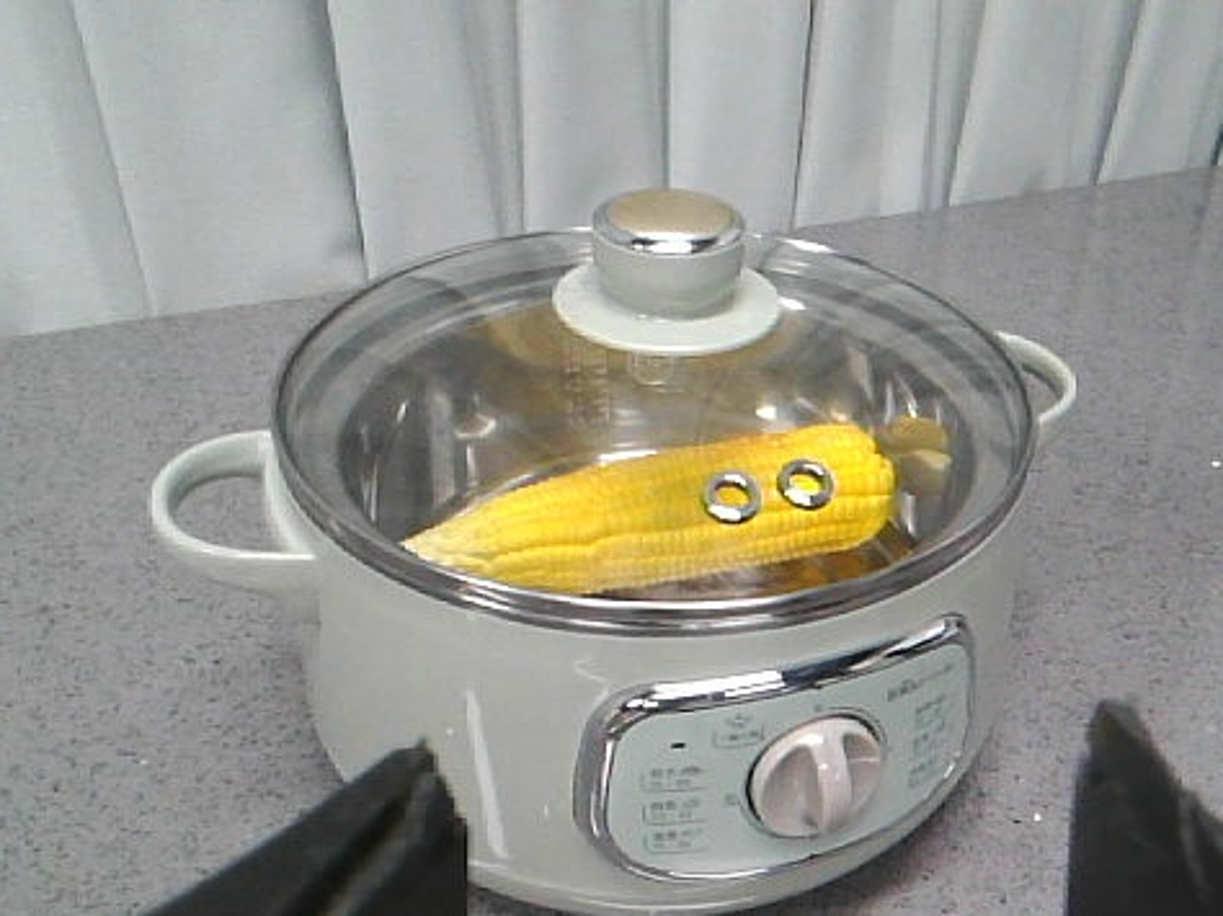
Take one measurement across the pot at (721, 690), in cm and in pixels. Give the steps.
Actual span ≈ 24.2 cm
Edges: (279, 393), (992, 720)
Span in pixels = √((992 − 279)² + (720 − 393)²) = 784 px
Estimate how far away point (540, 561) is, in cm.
42.6
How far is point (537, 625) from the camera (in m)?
0.32
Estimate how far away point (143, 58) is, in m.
0.62
